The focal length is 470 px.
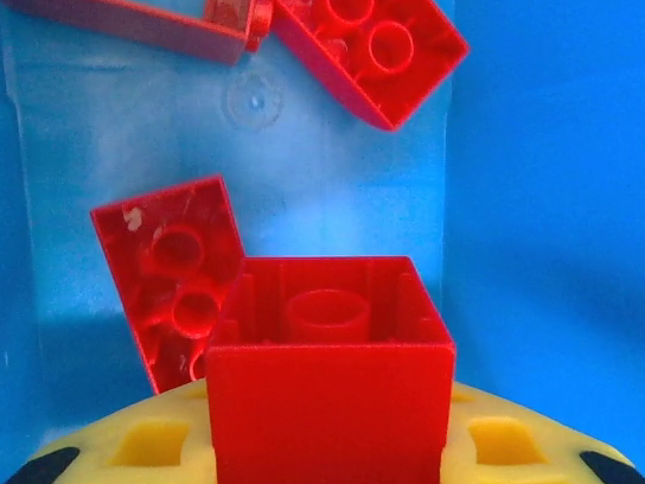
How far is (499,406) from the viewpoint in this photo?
7.4 cm

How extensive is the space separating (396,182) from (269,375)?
10.4 cm

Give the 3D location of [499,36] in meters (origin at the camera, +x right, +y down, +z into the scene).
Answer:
(0.048, -0.056, 0.124)

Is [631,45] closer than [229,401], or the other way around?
[229,401]

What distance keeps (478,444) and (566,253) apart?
59 millimetres

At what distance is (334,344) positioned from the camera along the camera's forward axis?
55mm

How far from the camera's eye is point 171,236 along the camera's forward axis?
113mm

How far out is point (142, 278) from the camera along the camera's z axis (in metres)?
0.11

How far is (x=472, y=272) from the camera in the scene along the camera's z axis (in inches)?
5.61

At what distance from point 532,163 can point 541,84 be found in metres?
0.02

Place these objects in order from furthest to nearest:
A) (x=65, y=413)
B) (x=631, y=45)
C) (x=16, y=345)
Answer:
(x=65, y=413)
(x=16, y=345)
(x=631, y=45)

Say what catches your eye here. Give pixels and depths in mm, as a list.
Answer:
- red brick (330, 416): 57 mm

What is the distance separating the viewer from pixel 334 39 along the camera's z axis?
0.409 feet

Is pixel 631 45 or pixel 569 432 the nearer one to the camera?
pixel 569 432

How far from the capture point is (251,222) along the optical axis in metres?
0.14

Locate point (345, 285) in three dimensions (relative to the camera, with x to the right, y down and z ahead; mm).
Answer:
(4, 7, 79)

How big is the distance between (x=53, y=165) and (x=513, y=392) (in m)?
0.14

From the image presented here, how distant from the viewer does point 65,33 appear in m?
0.12
